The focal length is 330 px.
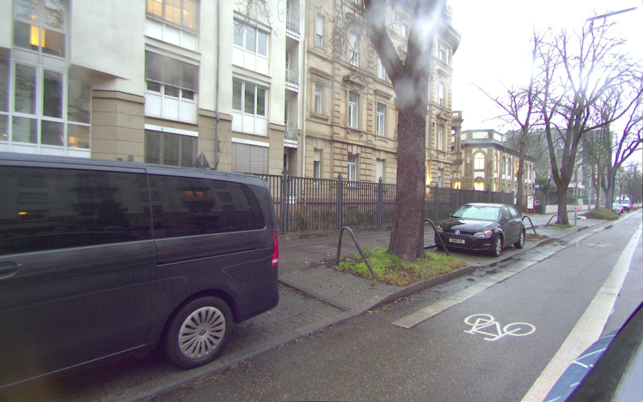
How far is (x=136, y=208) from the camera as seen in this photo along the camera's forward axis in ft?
8.97

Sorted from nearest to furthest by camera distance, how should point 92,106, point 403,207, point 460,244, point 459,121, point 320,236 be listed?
point 403,207, point 460,244, point 320,236, point 92,106, point 459,121

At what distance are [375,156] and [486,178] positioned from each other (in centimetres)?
2343

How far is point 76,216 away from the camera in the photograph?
2.47m

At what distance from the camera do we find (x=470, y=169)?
40.4m

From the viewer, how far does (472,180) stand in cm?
4033

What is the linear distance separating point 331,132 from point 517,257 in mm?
13003

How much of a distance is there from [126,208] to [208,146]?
12574mm

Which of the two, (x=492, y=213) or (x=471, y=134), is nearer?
(x=492, y=213)

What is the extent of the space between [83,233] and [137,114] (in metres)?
11.9

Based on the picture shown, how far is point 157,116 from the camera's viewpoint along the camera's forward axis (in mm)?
13313

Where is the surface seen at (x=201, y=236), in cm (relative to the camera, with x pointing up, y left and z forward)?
(-34, 106, 306)

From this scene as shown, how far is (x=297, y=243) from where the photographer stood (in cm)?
979

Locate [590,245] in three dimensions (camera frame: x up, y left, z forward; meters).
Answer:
(-1.62, -9.47, 11.53)

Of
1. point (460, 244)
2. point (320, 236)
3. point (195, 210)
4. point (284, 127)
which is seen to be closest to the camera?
point (195, 210)

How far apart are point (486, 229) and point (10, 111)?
48.8 ft

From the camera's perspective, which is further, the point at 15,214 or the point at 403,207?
the point at 403,207

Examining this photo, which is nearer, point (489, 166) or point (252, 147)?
point (252, 147)

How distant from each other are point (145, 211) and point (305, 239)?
26.1ft

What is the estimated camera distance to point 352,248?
9.27 meters

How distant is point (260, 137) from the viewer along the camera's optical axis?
652 inches

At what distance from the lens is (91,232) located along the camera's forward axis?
2487 millimetres

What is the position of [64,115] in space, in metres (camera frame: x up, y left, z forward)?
(2.72, 8.81, 11.57)
